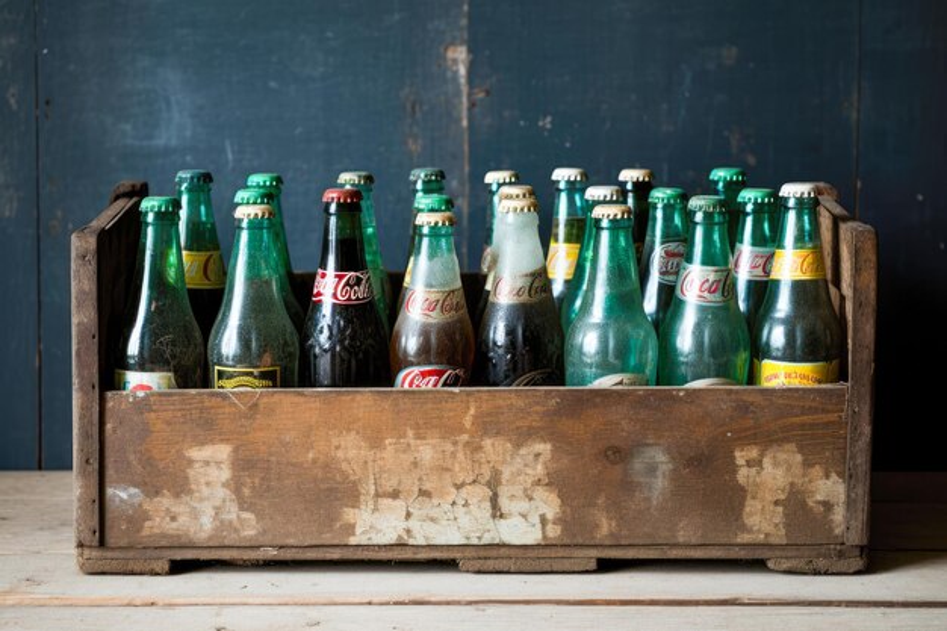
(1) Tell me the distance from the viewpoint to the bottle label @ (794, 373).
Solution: 1.3 metres
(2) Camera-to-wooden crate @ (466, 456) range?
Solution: 1.2 metres
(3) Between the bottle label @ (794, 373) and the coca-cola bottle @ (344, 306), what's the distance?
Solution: 0.3 metres
